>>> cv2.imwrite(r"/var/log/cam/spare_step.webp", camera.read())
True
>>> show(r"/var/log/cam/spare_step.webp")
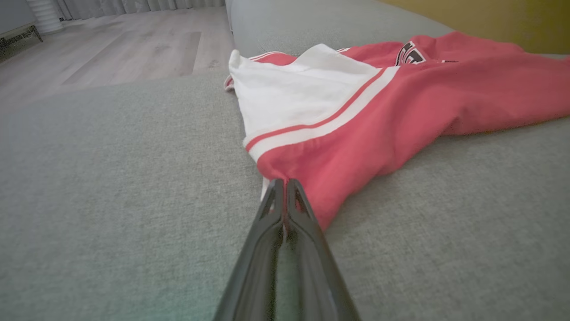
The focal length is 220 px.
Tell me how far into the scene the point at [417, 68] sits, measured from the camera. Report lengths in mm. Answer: 160 mm
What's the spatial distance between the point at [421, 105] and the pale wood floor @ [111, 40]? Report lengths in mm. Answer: 2425 mm
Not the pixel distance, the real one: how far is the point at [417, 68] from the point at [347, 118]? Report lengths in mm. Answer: 77 mm
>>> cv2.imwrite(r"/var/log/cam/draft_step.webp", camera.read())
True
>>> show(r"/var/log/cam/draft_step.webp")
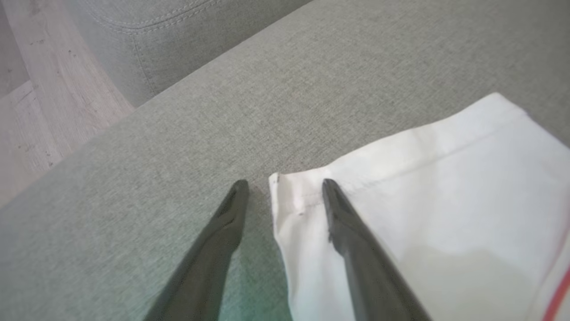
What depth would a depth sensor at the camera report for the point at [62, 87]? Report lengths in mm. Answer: 605 mm
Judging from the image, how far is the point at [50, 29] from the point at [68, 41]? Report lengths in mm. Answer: 115 mm
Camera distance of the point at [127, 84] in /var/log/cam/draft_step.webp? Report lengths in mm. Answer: 241 mm
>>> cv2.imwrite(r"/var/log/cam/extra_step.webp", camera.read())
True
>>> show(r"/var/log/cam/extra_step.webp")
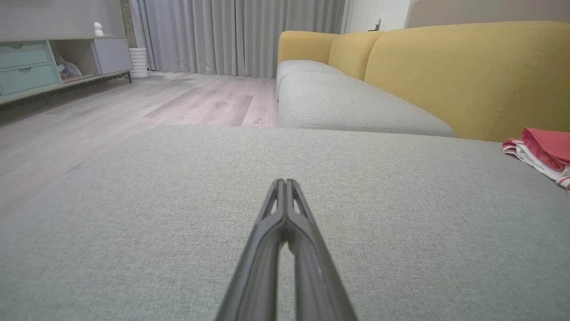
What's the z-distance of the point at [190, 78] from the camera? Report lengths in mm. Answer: 3017 mm
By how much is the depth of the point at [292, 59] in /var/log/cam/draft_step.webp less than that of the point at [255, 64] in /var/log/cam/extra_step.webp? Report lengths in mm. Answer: 3272 mm
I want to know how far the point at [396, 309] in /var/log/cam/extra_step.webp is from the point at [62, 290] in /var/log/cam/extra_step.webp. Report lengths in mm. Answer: 260 mm
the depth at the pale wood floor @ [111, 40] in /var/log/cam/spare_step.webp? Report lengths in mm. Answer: 1723 mm
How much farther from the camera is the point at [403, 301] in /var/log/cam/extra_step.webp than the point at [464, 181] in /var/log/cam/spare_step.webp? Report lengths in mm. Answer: 51 mm
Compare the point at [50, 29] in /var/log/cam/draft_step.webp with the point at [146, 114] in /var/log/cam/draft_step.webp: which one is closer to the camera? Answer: the point at [146, 114] in /var/log/cam/draft_step.webp
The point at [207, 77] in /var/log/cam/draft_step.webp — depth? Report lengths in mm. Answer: 154 mm
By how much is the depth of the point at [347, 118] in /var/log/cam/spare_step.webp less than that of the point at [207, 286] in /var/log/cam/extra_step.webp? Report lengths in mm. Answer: 31 mm
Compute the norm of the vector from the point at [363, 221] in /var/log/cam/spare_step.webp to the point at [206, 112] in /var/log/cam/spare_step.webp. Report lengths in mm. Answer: 144 mm
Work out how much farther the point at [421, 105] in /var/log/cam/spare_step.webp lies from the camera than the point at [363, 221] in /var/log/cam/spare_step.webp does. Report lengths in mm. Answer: 38 mm
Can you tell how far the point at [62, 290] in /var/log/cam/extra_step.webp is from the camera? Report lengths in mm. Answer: 158 mm
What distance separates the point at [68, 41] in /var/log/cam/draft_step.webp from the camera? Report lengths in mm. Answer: 662 mm
